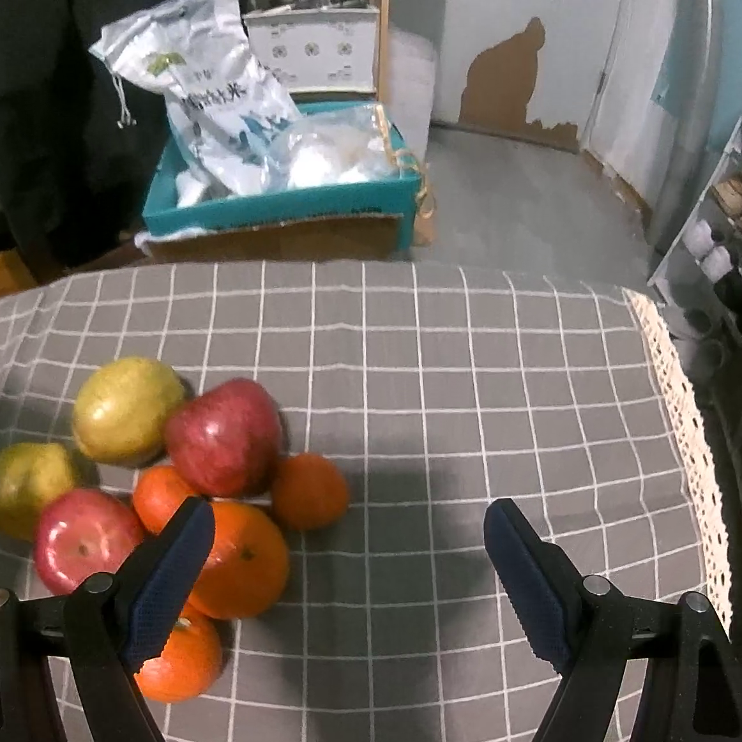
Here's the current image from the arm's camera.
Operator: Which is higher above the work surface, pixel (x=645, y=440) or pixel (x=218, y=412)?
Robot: pixel (x=218, y=412)
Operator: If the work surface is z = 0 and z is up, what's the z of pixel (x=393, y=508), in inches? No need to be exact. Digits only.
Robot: 0
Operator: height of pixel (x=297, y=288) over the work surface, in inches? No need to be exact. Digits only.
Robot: 1
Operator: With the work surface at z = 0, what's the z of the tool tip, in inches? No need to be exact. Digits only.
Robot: 4
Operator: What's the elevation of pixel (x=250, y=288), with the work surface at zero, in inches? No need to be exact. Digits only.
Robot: 1
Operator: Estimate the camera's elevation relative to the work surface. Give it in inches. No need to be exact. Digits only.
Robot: 10
